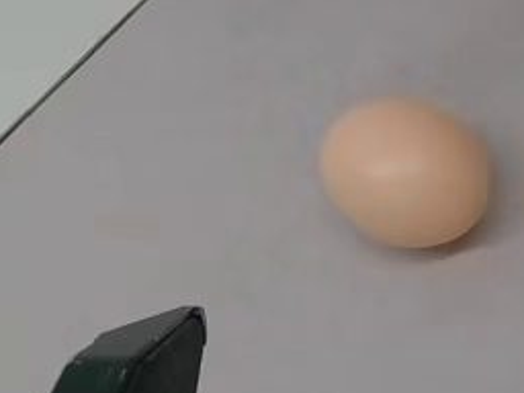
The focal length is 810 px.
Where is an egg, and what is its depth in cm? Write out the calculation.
Pixel: (404, 168)
Endpoints: (322, 173), (490, 173)
Size in the image = 490 - 322 = 168 px
Actual size: about 4.4 cm
Depth = focal length * actual size / size in the image = 810 * 4.4 / 168 = 21.2 cm
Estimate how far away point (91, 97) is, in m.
0.30
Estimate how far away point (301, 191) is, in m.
0.25
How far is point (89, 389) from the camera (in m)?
0.07
